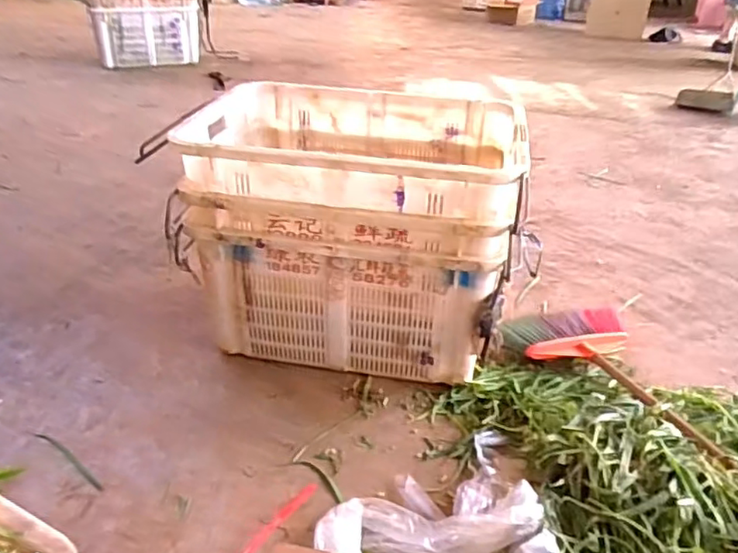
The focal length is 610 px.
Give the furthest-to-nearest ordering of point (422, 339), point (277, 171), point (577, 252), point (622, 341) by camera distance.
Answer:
1. point (577, 252)
2. point (622, 341)
3. point (422, 339)
4. point (277, 171)

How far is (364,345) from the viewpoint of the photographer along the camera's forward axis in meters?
1.313

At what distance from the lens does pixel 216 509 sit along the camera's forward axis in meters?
1.065

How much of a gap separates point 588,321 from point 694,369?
10.03 inches

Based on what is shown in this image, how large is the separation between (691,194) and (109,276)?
6.557ft

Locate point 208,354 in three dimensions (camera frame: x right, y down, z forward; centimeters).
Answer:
(-36.6, 17.8, 138.8)

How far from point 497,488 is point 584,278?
86.8 cm

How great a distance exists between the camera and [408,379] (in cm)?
134.4

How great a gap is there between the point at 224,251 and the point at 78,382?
45.1 centimetres

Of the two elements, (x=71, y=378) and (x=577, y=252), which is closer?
(x=71, y=378)

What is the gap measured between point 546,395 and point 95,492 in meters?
0.887

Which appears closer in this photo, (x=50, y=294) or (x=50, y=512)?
(x=50, y=512)

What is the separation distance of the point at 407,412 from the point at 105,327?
76.6 centimetres

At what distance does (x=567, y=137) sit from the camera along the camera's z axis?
8.826 feet

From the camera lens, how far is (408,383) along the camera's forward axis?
52.84 inches

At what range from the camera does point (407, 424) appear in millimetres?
1244

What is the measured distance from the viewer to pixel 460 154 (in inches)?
57.16

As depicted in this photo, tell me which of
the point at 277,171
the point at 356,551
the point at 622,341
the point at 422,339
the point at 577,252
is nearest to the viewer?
the point at 356,551

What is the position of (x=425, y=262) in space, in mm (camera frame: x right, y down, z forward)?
(107, -26, 1146)

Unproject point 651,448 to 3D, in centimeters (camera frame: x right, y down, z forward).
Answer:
(48.8, 29.6, 104.8)

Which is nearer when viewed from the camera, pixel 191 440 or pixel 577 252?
pixel 191 440

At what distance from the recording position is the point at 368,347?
132.0 cm

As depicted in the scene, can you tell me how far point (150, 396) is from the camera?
126.8 centimetres
